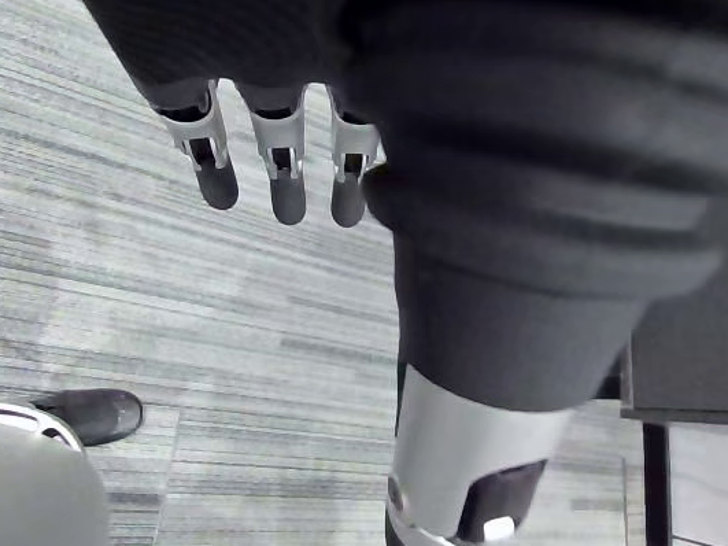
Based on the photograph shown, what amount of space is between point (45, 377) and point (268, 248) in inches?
12.96

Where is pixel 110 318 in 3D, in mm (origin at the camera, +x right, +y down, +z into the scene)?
(-336, 61, 547)

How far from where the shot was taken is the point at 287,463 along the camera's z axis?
616 mm

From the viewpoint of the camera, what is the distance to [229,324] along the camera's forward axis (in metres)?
0.615

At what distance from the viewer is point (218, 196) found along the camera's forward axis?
17.5cm

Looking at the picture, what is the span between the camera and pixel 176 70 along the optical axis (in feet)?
0.289

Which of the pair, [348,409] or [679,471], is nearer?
[348,409]

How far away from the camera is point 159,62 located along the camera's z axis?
0.086m

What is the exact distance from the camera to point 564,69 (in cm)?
4.2

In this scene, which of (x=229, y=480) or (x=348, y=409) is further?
(x=348, y=409)

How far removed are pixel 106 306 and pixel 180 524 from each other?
0.996ft

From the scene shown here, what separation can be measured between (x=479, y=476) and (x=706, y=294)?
623 mm

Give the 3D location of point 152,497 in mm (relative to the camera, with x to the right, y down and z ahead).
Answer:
(-274, 291, 532)

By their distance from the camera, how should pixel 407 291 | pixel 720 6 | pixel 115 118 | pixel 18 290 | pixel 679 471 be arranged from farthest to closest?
pixel 679 471 > pixel 115 118 > pixel 18 290 > pixel 407 291 > pixel 720 6

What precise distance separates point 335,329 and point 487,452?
2.076ft

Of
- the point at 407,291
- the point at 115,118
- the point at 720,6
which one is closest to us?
the point at 720,6

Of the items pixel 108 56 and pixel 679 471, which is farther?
pixel 679 471

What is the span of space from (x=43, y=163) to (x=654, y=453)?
130.6 centimetres

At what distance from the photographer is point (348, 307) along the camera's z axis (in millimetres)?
709

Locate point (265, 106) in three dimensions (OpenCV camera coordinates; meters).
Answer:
(-0.032, -0.053, 0.132)

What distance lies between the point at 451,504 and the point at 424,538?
0.037 feet

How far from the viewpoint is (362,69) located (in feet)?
0.173

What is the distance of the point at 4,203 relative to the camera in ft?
1.711
